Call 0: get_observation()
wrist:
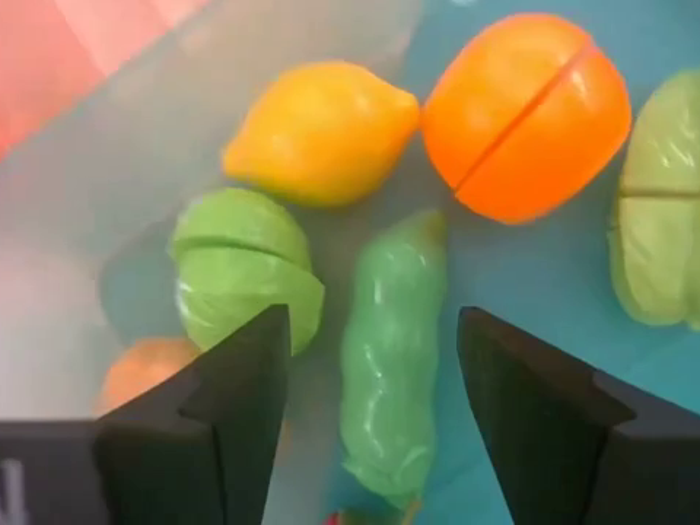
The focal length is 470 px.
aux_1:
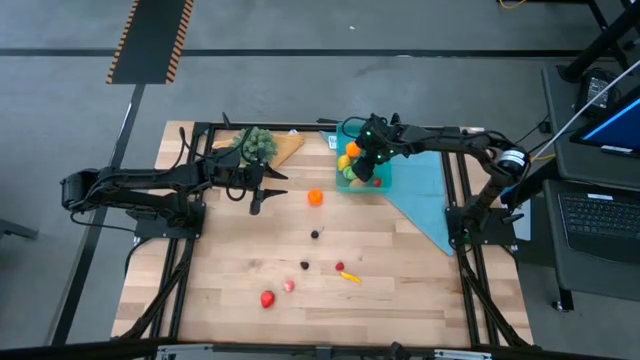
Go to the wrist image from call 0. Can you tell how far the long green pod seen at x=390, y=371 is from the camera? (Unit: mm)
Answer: Maybe 134 mm.
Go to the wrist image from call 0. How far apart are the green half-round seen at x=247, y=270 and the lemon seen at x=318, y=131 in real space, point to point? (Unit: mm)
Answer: Around 44 mm, point to point.
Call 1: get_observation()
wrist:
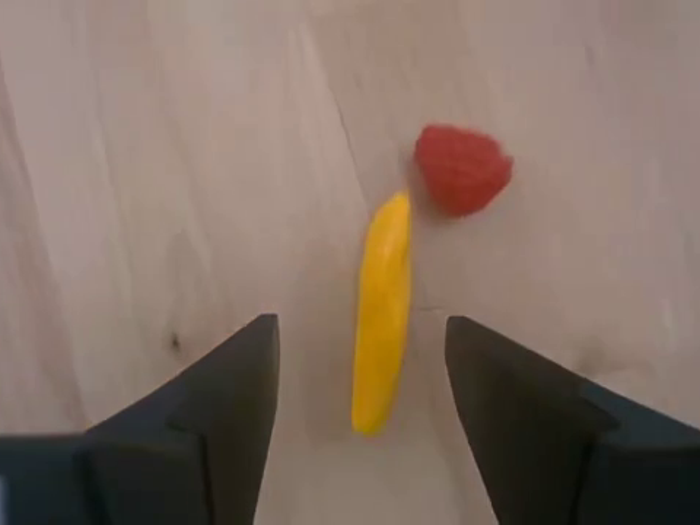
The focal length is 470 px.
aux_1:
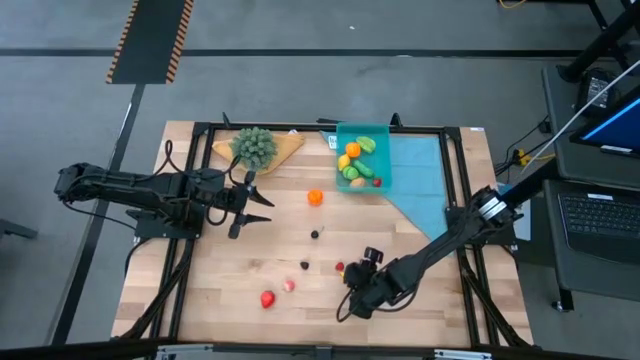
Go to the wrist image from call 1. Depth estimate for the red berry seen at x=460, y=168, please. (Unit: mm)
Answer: Around 131 mm.
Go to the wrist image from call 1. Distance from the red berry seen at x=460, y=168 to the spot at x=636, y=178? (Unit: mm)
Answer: I'd say 64 mm.
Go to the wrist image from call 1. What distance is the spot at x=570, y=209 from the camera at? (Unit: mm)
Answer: About 149 mm.
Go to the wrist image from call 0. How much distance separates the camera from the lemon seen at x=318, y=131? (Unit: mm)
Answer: About 134 mm.
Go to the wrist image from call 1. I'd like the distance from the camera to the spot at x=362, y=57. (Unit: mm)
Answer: Close to 151 mm.
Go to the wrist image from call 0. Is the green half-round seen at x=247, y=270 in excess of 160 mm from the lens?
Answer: No
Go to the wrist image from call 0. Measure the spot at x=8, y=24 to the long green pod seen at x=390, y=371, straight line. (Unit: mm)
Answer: Best guess: 207 mm.
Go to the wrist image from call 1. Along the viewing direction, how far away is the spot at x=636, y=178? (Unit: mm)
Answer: Its depth is about 152 mm.
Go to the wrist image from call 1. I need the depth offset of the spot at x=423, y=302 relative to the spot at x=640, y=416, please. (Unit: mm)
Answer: Roughly 76 mm farther from the camera.
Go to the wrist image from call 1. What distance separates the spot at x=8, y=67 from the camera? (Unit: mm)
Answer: I'd estimate 142 mm.
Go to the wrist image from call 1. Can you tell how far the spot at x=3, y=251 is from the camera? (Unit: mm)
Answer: About 134 mm.
